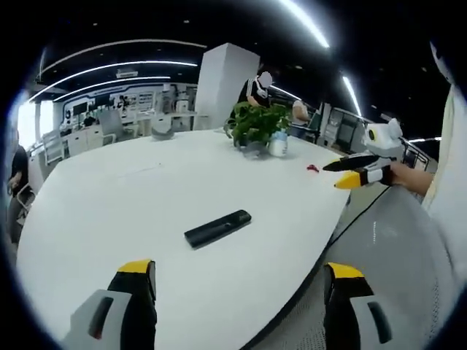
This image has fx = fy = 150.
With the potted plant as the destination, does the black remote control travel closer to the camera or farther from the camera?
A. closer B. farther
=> B
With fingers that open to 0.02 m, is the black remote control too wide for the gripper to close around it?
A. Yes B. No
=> A
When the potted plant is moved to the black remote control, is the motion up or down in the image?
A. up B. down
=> B
